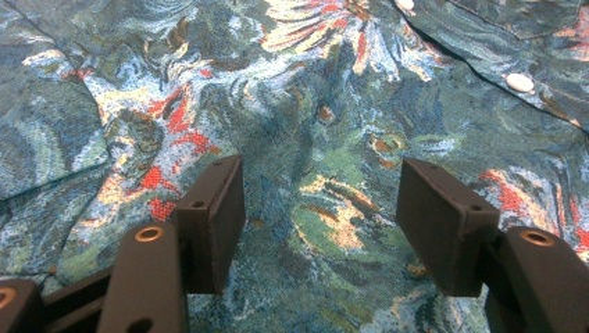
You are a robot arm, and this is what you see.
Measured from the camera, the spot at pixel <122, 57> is 14.1 centimeters away.
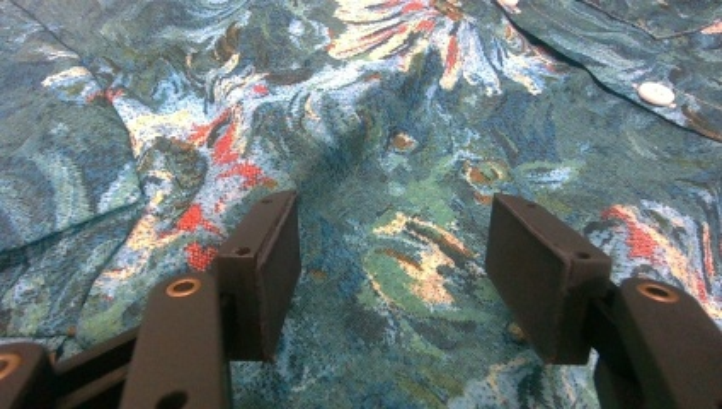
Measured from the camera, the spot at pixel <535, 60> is 16.0 centimeters away.
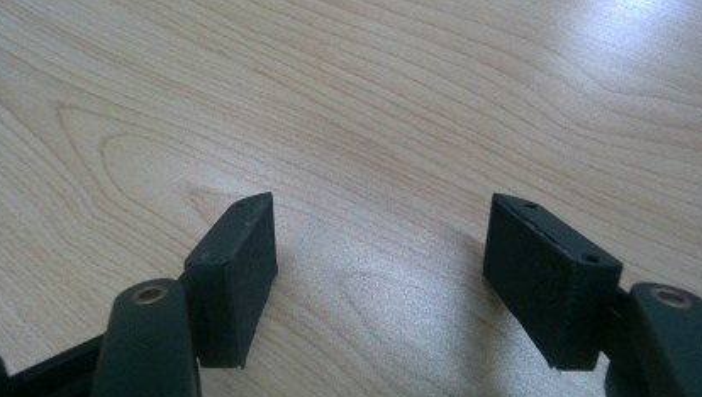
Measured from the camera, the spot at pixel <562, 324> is 6.6 centimeters away.
